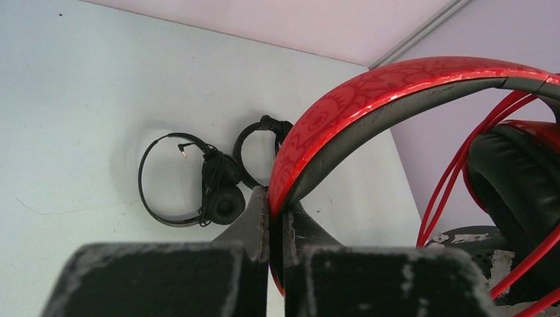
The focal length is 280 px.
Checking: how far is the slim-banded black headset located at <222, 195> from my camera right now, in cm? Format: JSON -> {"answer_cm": 46.4}
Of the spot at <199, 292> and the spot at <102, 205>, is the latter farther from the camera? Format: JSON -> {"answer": true}
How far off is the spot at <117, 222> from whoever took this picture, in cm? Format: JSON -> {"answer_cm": 43.2}
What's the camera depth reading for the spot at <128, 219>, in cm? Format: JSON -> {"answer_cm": 44.1}
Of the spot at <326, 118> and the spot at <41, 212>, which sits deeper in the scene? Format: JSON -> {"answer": "spot at <41, 212>"}
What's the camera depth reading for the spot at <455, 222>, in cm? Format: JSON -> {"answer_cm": 77.6}
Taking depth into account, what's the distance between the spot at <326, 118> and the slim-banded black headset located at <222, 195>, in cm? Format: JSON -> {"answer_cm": 38.8}
